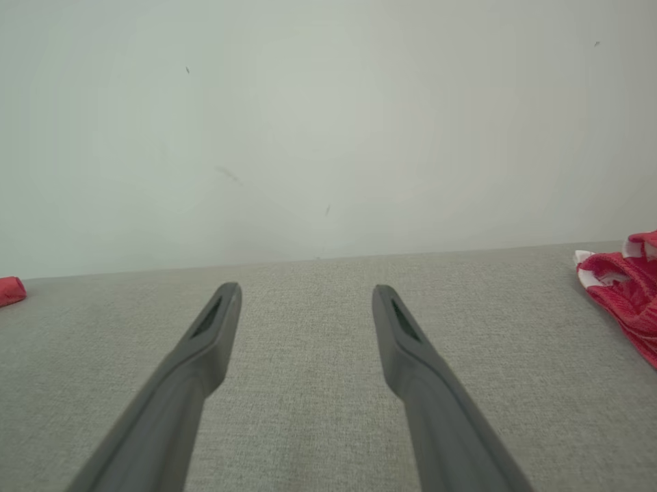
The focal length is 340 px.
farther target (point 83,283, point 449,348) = Point 83,283
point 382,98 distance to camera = 46.5 centimeters
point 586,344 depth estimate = 21.7 centimeters
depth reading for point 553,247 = 34.2 centimeters
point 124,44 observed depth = 46.7 centimeters
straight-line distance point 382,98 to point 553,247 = 28.1 centimeters
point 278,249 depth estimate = 58.4 centimeters
